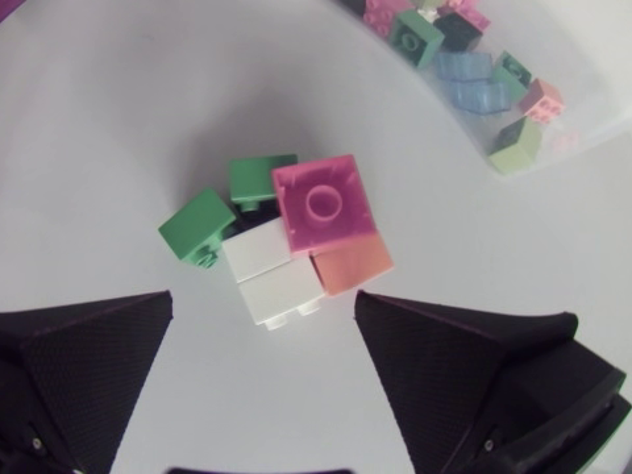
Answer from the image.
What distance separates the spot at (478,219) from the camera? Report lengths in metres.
Approx. 0.173m.
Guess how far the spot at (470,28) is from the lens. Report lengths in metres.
Approx. 0.175m.
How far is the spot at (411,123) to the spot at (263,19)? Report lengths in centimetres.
Approx. 13.7cm.
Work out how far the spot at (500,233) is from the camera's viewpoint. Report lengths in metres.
Approx. 0.174m.
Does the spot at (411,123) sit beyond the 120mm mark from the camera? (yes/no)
Yes.
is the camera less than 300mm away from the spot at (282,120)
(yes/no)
Yes.
